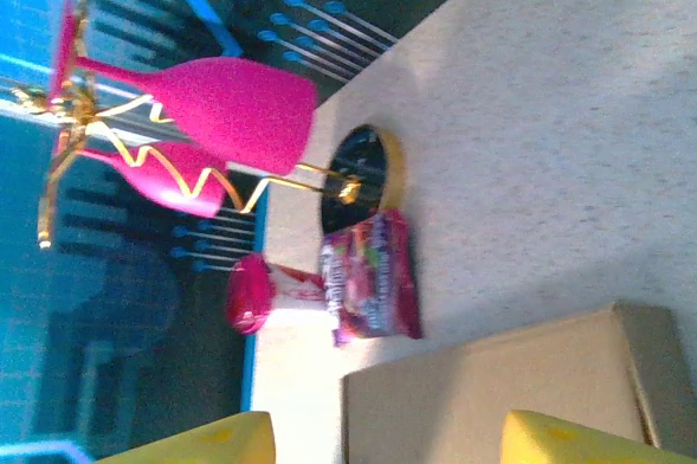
1. Left/right offset of the box seen at x=606, y=371 with respect to the end effector (meters)?
0.113 to the right
2. How far forward of the tool tip is the box seen at x=606, y=371, along the tool axis (meters)? Leave out the unit.
0.119
